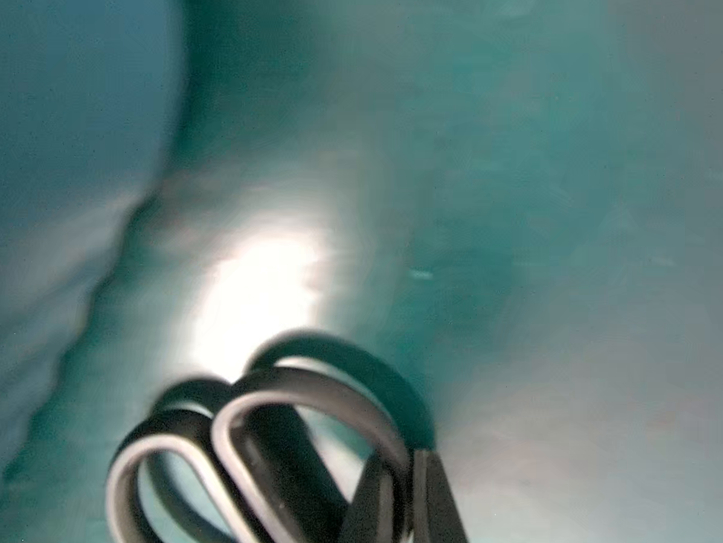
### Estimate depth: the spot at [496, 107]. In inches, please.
about 3.0 in

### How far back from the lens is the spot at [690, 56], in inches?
about 2.8 in

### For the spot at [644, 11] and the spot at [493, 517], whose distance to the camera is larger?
the spot at [493, 517]

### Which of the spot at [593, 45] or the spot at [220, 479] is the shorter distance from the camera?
the spot at [593, 45]

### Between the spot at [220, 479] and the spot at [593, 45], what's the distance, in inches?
about 4.4 in

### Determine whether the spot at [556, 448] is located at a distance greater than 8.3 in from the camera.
nope

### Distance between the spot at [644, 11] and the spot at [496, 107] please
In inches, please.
about 1.2 in

